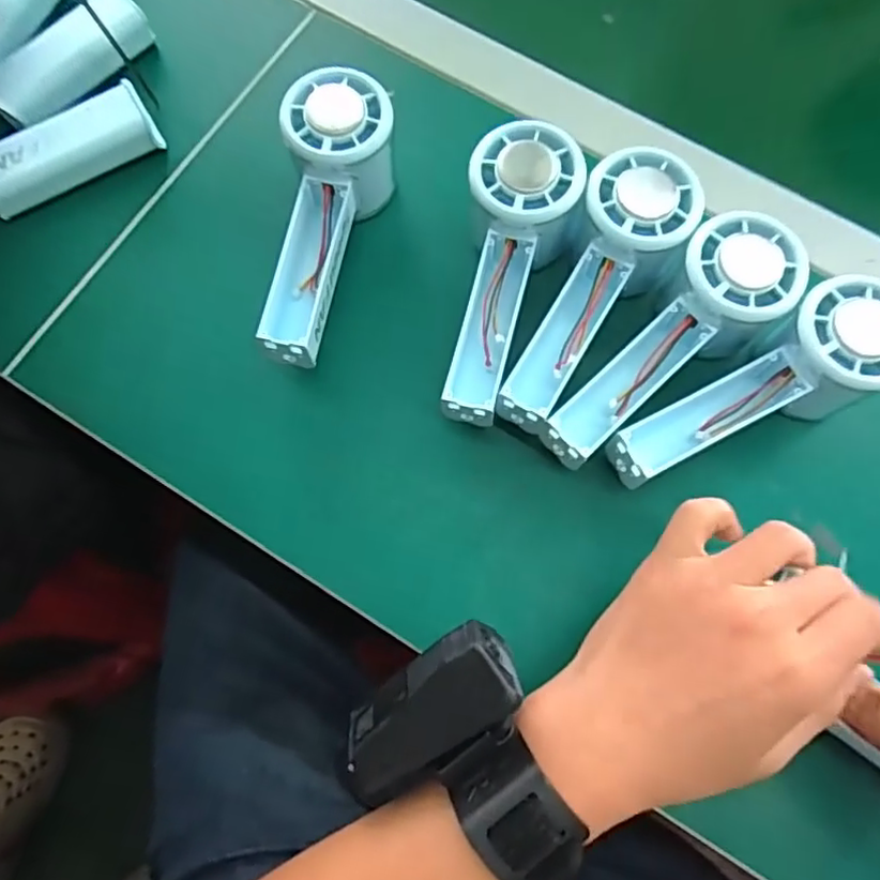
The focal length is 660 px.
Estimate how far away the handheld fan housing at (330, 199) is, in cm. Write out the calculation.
Edges: (343, 66), (312, 367)
Actual span ≈ 16.2 cm
Apparent span = √((343 - 312)² + (367 - 66)²) = 303 px
Distance from the camera = focal length · actual span / apparent span = 660 · 16.2 / 303 = 35.3 cm
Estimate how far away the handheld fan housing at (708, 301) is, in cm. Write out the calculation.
Edges: (540, 436), (802, 244)
Actual span ≈ 16.7 cm
Apparent span = √((802 - 540)² + (436 - 244)²) = 325 px
Distance from the camera = focal length · actual span / apparent span = 660 · 16.7 / 325 = 33.9 cm
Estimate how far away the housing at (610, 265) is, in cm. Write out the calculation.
Edges: (688, 166), (497, 415)
Actual span ≈ 16.3 cm
Apparent span = √((688 - 497)² + (415 - 166)²) = 314 px
Distance from the camera = focal length · actual span / apparent span = 660 · 16.3 / 314 = 34.3 cm
